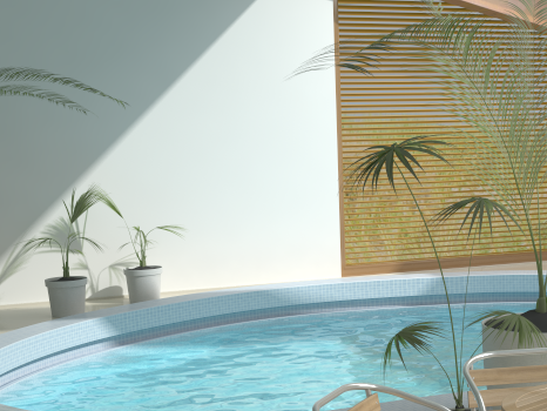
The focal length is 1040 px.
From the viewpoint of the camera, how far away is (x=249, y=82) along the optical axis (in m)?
12.1

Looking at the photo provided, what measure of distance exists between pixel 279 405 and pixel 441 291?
15.2 feet

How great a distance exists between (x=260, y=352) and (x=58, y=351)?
1821 mm

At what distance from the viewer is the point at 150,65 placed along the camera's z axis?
38.4 ft

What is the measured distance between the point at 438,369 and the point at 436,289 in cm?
330

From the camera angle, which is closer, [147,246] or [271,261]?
[147,246]

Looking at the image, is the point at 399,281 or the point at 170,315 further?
the point at 399,281

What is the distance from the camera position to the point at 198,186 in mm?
11930

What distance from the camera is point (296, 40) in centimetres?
1220

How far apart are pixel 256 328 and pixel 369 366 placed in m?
2.32

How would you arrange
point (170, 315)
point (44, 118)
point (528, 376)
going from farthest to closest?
point (44, 118) > point (170, 315) > point (528, 376)

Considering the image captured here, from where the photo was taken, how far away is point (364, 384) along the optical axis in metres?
4.09

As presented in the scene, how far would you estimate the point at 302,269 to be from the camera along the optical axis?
12347 millimetres

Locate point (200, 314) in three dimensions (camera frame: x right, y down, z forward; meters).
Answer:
(-0.76, 1.13, 10.89)

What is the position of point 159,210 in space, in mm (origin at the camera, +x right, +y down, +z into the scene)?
(-1267, 68, 11807)

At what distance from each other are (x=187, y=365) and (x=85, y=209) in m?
2.39

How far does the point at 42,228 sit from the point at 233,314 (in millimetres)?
2230

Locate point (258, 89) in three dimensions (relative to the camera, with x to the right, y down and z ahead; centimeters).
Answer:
(-16, -131, 1208)

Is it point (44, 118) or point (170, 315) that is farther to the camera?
point (44, 118)

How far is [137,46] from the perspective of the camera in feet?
38.3

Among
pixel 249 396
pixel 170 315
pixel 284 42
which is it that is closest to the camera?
pixel 249 396

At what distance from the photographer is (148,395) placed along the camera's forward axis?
8168 millimetres

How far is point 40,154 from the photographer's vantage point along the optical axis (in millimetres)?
11406
